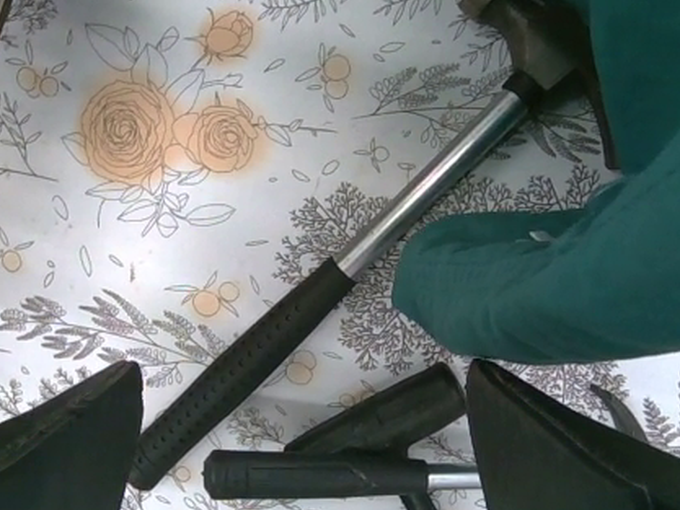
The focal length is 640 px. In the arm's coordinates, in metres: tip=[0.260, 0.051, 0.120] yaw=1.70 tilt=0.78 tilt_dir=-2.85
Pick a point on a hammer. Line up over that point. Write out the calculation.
Hammer: pixel (498, 2)
Going straight down, the gripper lands at: (349, 312)
Gap right in the image: about 0.052 m
Gap up in the image: about 0.110 m
Image right, in the arm's axes = (cos(yaw), sin(yaw)) = (cos(1.70), sin(1.70)) = (-0.129, 0.992)
Image up, in the arm's axes = (-sin(yaw), cos(yaw)) = (-0.992, -0.129)
Move = gap right * image right + gap up * image up = 0.052 * (-0.129, 0.992) + 0.110 * (-0.992, -0.129) = (-0.116, 0.037) m
Target = tip + move = (0.260, 0.051) + (-0.116, 0.037) = (0.144, 0.088) m
Length of the move = sqrt((-0.116)^2 + 0.037^2) = 0.122 m
Already lined up (within 0.02 m)? 0.122 >= 0.02, so no
